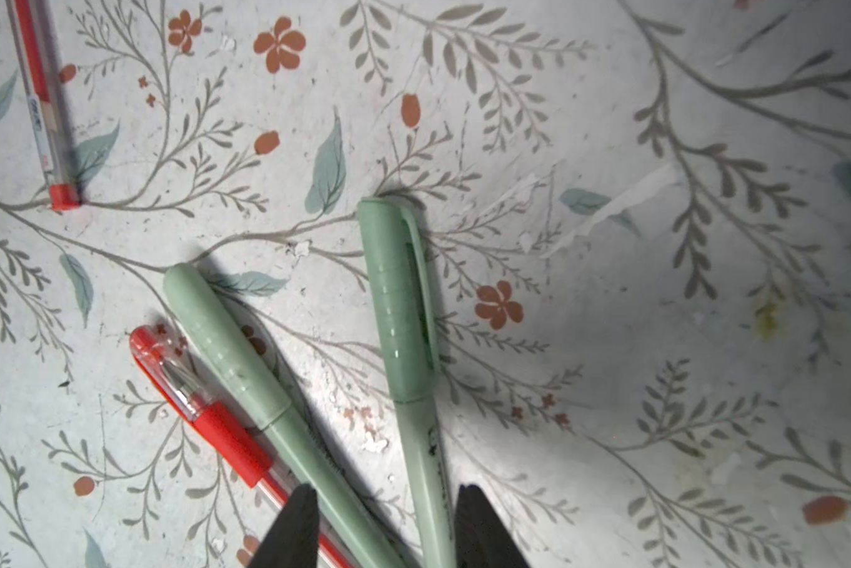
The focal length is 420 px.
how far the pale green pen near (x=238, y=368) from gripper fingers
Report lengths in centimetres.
About 6.8 centimetres straight-line.
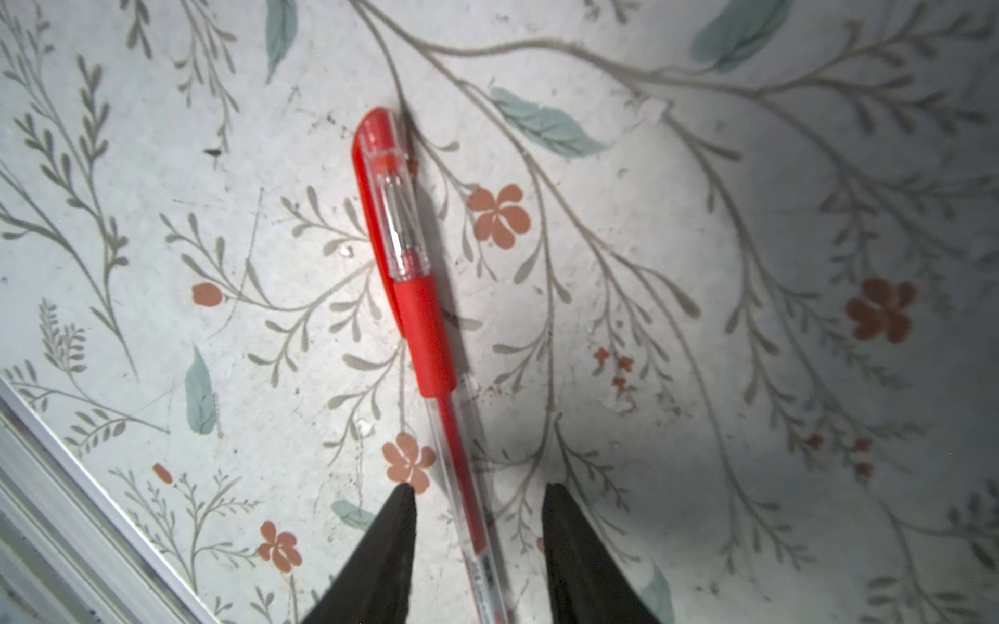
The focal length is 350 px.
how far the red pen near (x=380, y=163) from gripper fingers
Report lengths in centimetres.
About 8.6 centimetres straight-line.
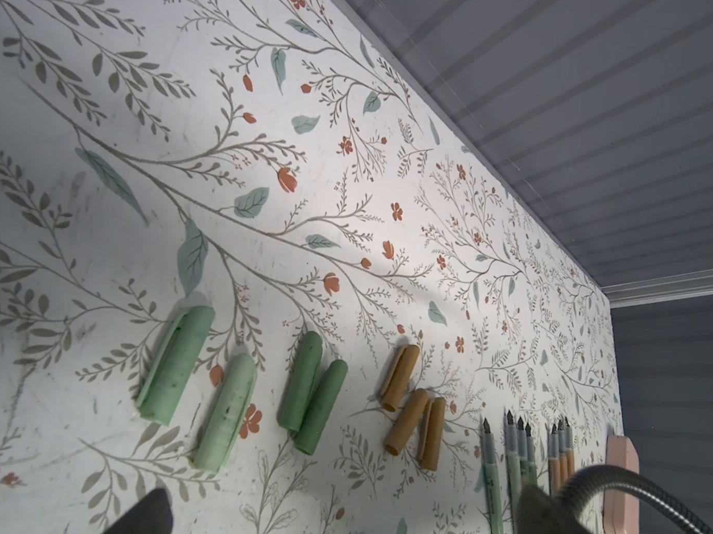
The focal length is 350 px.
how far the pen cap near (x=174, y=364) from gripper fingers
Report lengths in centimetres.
About 11.0 centimetres straight-line.
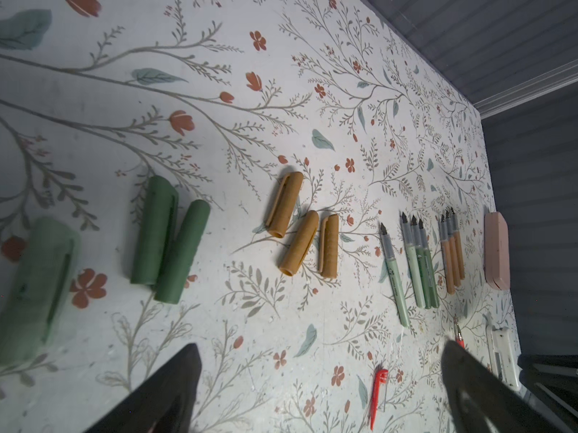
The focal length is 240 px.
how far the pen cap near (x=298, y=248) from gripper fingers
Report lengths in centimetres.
About 10.8 centimetres straight-line.
